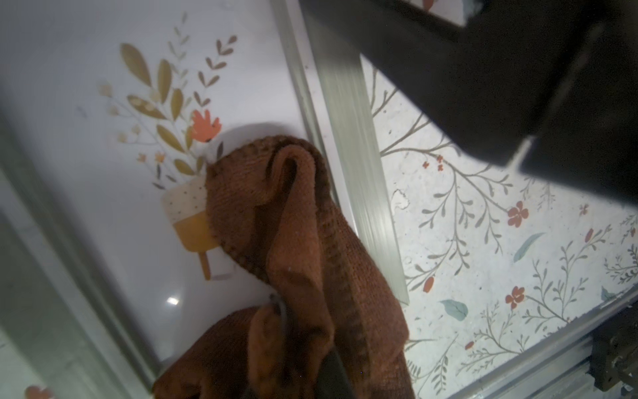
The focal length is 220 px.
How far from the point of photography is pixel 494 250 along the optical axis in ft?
0.505

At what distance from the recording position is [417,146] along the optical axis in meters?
0.124

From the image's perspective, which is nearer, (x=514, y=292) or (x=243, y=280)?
(x=243, y=280)

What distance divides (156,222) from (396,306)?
0.110 metres

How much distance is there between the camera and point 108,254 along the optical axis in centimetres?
9.3

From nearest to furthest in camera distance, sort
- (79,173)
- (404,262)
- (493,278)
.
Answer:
(79,173) < (404,262) < (493,278)

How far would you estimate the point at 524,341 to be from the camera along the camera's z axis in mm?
181

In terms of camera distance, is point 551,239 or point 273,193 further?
point 551,239

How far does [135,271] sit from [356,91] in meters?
0.124

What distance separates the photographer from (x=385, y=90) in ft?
0.370

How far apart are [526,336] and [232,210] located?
249mm

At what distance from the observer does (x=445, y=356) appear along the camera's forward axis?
162mm

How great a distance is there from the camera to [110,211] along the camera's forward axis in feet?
0.299

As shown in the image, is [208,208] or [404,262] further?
[404,262]

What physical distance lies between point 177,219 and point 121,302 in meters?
0.041

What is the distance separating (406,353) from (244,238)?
0.138 m

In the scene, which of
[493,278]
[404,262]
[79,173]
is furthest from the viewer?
[493,278]

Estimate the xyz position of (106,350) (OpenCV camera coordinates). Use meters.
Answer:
(-0.085, 0.061, 0.095)

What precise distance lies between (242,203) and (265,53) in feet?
0.198

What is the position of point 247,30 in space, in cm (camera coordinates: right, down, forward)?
(-2.3, -6.3, 9.0)

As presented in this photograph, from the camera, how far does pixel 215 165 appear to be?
95 mm

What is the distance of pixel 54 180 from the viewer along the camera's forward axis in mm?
85

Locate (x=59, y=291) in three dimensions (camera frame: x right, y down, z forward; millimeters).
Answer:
(-96, 35, 87)
